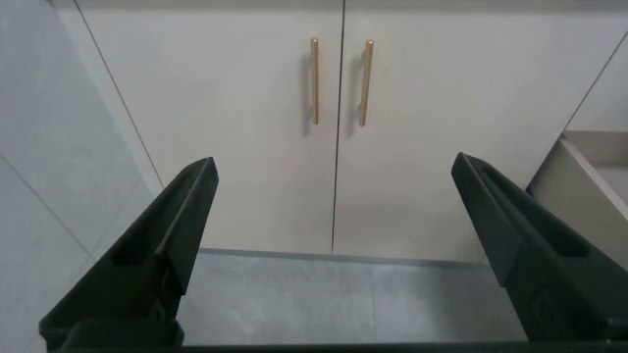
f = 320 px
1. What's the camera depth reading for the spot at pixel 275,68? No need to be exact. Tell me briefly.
510 millimetres, roughly.
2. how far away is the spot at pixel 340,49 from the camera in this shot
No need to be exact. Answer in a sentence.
It's roughly 483 millimetres from the lens.
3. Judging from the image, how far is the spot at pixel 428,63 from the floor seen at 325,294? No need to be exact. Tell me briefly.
roughly 678 millimetres
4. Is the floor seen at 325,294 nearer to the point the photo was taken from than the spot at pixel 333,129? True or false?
false
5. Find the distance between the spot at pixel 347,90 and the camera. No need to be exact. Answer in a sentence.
It's about 531 millimetres away.
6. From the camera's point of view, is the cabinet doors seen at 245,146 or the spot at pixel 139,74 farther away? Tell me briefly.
Farther: the cabinet doors seen at 245,146
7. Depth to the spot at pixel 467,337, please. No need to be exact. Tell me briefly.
Depth: 817 millimetres.
